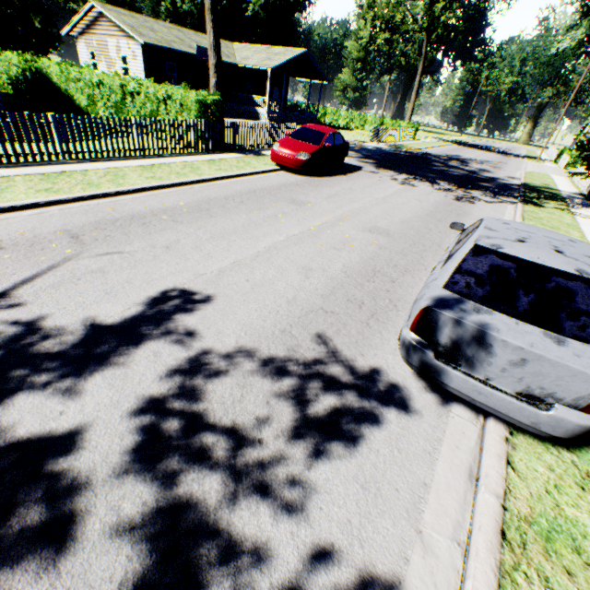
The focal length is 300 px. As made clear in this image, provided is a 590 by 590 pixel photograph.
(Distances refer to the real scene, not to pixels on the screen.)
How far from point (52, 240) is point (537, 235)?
24.9 ft

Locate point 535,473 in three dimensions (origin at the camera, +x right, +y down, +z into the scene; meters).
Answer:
(2.24, 1.66, 2.75)

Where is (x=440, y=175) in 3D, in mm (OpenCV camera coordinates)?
(8444, -6943, 17156)

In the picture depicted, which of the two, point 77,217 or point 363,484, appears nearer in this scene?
point 363,484

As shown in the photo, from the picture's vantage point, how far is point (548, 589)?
2.06m

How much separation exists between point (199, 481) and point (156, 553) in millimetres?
493

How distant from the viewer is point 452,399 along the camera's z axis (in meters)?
3.50

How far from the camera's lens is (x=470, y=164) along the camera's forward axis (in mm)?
24047

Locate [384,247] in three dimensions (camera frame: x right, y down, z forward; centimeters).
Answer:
(215, -113, 704)

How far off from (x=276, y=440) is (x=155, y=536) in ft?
3.68

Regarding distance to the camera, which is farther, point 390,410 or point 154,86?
point 154,86

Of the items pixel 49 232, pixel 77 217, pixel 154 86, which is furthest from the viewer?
pixel 154 86

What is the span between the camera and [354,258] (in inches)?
248

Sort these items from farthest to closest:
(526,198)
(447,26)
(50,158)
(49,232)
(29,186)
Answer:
(447,26) > (526,198) > (50,158) > (29,186) > (49,232)

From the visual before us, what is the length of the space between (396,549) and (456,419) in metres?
1.56

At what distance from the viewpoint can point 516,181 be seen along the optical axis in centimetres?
1983

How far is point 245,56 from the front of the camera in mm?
30906

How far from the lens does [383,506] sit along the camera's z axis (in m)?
2.45

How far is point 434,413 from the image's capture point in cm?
330

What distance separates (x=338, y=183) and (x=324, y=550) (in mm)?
11740

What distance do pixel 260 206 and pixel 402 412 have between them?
6690 millimetres

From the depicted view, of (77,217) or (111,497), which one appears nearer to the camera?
(111,497)

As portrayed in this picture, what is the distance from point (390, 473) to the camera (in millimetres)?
2684
